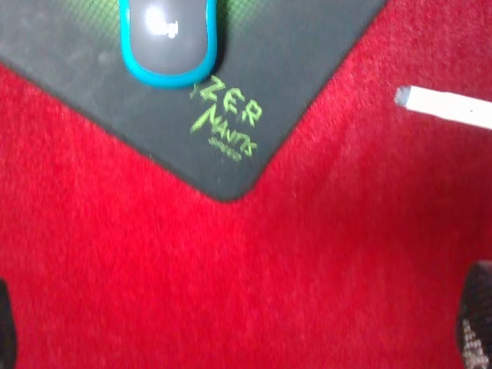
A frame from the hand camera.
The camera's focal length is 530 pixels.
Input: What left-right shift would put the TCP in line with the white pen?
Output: 0.146 meters to the right, approximately.
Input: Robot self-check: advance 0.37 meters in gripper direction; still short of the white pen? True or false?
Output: False.
